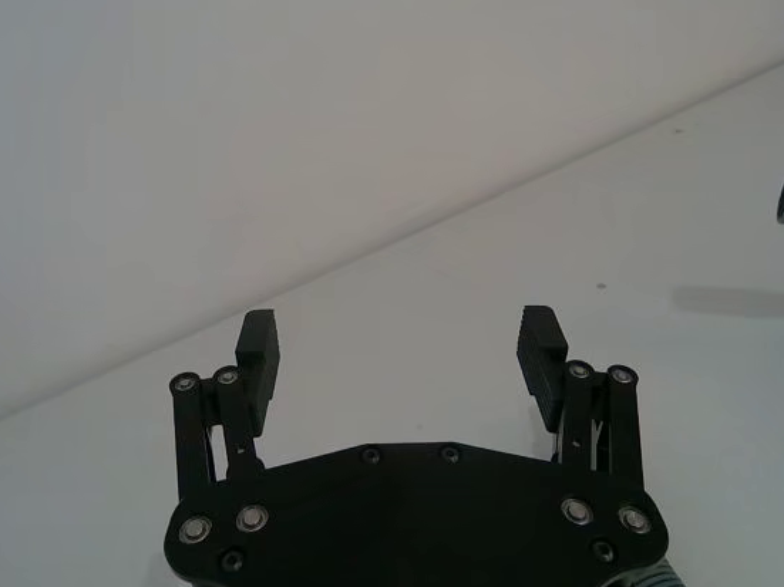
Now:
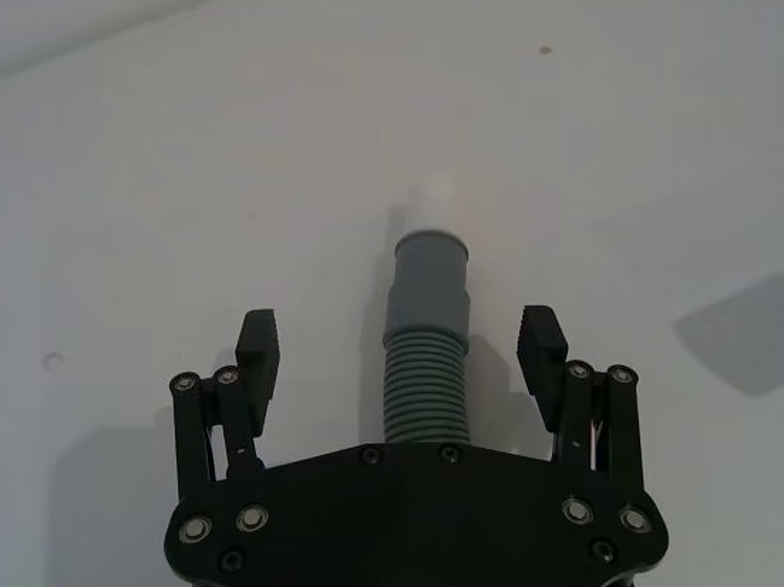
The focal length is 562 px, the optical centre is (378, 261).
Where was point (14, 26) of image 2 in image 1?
[187, 305]
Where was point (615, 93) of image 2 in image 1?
[657, 307]
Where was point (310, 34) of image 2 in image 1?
[415, 291]
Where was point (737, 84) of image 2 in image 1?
[740, 292]
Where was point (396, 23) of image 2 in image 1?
[477, 277]
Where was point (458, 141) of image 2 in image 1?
hidden
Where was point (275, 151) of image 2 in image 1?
[417, 376]
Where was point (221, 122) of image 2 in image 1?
[367, 360]
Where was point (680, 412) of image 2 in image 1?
out of view
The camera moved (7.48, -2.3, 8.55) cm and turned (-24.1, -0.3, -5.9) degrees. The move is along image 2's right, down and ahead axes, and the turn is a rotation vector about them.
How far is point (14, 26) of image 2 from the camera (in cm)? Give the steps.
In image 1: (187, 305)
Lens distortion: small
Without the rotation = (187, 305) rotated by (24.1, 0.3, 5.9) degrees = (187, 39)
Parallax in x = 187 - 14 = 173 px
Pixels from centre = 187 - 378 = -191 px
Depth = (focal length * move right - pixels from centre * move ahead) / parallax = (562 * 7.48 - (-191) * 8.55) / 173 = (4203.76 - (-1633.05)) / 173 = 5836.81 / 173 = 33.7 cm
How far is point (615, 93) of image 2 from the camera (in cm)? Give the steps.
In image 1: (657, 307)
Lens distortion: small
Without the rotation = (657, 307) rotated by (24.1, 0.3, 5.9) degrees = (680, 94)
Parallax in x = 680 - 615 = 65 px
Pixels from centre = 680 - 378 = 302 px
Depth = (focal length * move right - pixels from centre * move ahead) / parallax = (562 * 7.48 - 302 * 8.55) / 65 = (4203.76 - 2582.1) / 65 = 1621.66 / 65 = 24.9 cm
